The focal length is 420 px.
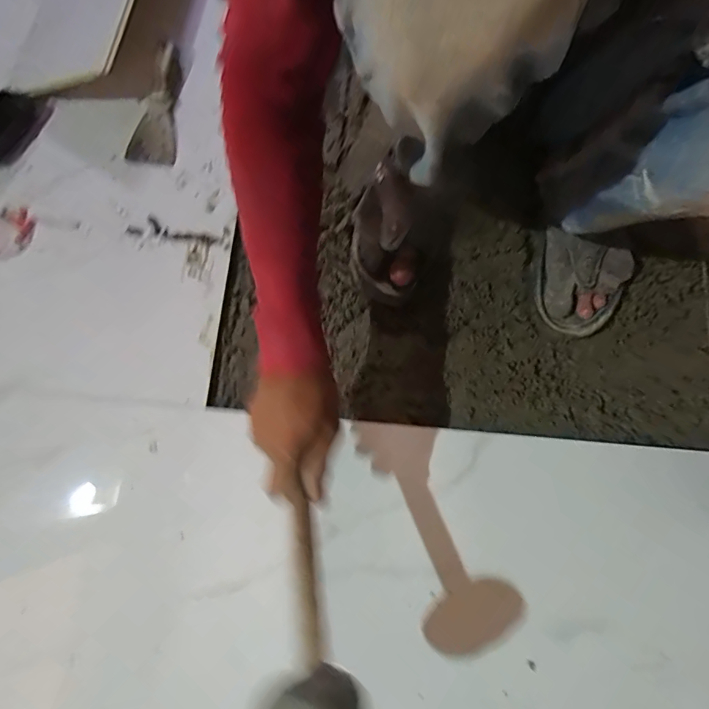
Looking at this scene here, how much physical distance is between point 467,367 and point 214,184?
0.420 m

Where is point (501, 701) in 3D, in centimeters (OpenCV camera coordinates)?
(15.2, 35.9, 43.8)

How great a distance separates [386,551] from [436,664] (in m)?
0.118

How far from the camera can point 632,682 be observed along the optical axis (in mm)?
440

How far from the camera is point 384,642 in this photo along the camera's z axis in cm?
44.8

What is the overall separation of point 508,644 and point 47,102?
2.998 feet

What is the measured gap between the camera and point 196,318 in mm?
534

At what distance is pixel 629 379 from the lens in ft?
1.707

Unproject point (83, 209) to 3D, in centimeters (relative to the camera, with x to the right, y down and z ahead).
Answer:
(-36.9, -19.8, 57.8)

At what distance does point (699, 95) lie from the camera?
0.234 m

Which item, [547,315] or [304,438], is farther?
[547,315]

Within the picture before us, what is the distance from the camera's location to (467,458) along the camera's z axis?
1.615 feet

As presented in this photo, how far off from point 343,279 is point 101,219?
0.340 meters

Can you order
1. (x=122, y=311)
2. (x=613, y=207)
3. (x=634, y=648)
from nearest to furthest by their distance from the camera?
(x=613, y=207) → (x=634, y=648) → (x=122, y=311)

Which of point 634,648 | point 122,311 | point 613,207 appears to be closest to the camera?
point 613,207

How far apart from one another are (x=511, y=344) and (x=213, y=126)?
1.664 ft

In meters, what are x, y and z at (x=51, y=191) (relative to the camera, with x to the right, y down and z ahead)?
(-0.424, -0.228, 0.594)

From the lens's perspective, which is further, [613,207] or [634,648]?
[634,648]

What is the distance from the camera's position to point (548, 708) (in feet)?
1.437

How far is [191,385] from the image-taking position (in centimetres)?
52.5

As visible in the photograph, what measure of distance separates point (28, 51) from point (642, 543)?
1070 millimetres

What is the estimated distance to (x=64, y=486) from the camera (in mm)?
487
